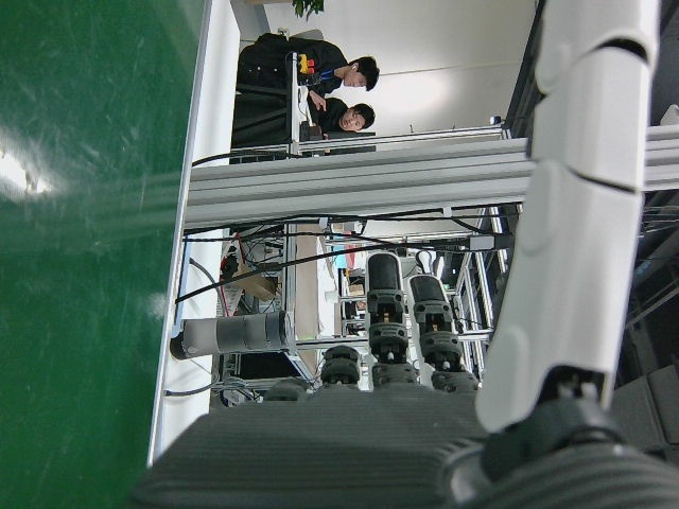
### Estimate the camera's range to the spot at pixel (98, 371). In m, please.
about 0.224 m

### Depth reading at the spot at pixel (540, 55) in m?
about 0.089 m

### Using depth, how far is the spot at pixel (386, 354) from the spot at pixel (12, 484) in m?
about 0.143 m

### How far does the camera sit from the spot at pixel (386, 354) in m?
about 0.208 m

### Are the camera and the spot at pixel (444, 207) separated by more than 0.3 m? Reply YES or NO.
YES

